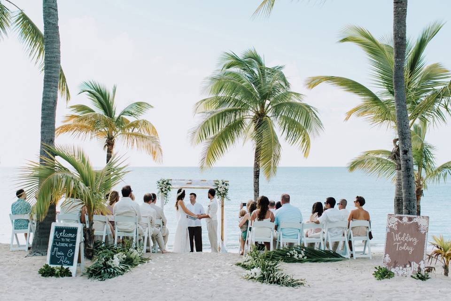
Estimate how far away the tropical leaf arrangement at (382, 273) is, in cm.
719.9
